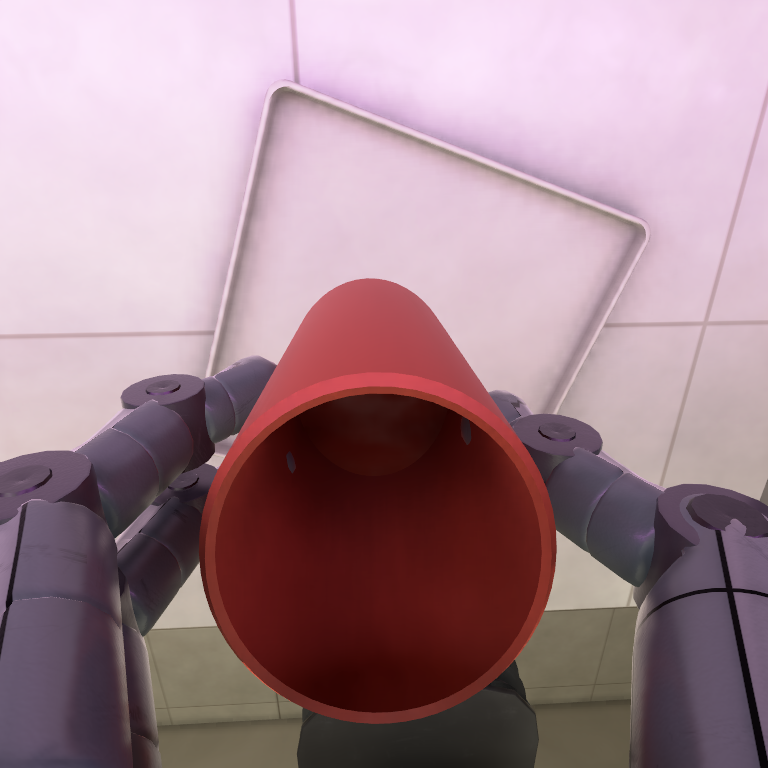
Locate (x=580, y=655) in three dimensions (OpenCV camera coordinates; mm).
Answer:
(723, 999, 1799)

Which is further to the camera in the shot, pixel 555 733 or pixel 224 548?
pixel 555 733

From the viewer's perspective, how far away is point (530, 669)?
1816 mm

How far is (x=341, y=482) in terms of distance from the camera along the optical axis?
14.7cm

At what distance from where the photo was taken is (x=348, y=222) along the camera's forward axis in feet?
1.078

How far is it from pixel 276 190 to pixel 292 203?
1.3cm

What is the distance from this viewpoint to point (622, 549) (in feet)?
0.276

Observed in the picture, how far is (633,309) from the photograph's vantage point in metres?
0.369

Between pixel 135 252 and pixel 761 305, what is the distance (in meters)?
0.459

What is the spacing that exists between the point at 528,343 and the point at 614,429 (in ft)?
0.380

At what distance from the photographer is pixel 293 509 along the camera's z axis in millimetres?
120

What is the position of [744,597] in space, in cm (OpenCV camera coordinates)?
(4.6, 2.7, 6.2)

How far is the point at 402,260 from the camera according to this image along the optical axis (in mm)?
341

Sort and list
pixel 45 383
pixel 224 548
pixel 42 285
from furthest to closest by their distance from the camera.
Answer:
pixel 45 383, pixel 42 285, pixel 224 548

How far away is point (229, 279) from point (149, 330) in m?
0.082

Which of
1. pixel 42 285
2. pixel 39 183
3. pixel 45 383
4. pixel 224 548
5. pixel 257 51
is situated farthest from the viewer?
pixel 45 383

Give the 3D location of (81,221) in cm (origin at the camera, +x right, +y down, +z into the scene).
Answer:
(-20.0, -10.7, 32.3)

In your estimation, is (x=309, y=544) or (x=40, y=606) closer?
(x=40, y=606)

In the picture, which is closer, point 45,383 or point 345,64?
point 345,64

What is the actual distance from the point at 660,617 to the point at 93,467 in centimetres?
8.4

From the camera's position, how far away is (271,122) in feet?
0.979

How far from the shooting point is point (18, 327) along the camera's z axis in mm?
349

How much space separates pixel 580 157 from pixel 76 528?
35.4cm
